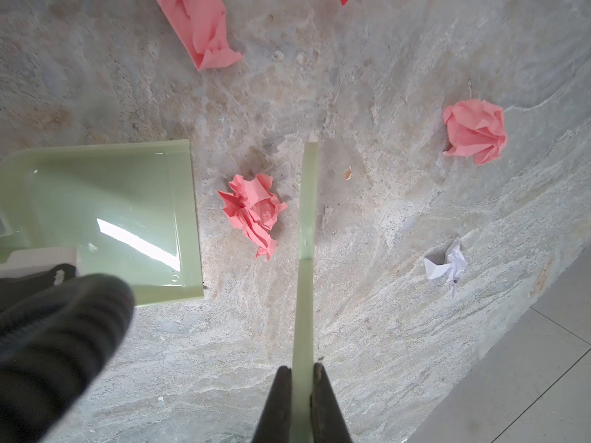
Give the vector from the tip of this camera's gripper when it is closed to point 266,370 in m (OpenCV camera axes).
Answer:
(-0.033, 0.109, 0.193)

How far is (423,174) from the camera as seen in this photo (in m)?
0.247

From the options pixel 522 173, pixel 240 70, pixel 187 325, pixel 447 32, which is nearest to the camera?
pixel 240 70

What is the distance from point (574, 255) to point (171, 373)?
0.518 meters

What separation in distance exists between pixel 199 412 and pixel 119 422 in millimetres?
86

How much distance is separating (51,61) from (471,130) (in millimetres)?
307

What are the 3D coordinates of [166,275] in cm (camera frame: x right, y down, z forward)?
(-11.9, 4.7, 22.6)

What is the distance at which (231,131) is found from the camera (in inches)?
7.93

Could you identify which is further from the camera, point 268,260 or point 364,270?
point 364,270

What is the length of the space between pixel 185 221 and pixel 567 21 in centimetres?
36.7

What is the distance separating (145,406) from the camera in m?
0.265

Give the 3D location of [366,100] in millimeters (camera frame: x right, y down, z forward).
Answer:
(59, -93, 216)

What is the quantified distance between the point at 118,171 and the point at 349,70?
195mm

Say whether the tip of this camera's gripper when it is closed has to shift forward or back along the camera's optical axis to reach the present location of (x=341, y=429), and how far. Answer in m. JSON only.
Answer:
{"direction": "back", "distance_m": 0.029}

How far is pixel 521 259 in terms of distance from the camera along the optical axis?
31.0 cm

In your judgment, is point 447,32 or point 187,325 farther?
point 187,325

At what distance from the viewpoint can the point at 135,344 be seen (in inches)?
9.44

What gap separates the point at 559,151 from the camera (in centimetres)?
27.0

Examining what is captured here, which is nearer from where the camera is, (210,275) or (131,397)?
(210,275)

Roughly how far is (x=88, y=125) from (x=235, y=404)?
0.998 ft

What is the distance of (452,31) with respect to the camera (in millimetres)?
213

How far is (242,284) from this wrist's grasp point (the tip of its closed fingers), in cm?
16.1

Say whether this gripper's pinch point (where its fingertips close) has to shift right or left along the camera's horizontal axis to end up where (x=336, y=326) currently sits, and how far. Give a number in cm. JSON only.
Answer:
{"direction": "right", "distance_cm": 4.9}

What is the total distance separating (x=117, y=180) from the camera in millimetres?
195

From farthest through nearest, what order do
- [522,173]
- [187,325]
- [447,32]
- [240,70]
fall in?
[522,173], [187,325], [447,32], [240,70]

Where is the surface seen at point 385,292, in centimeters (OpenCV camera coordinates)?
(10.4, 7.9, 28.3)

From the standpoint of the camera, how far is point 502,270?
0.309 m
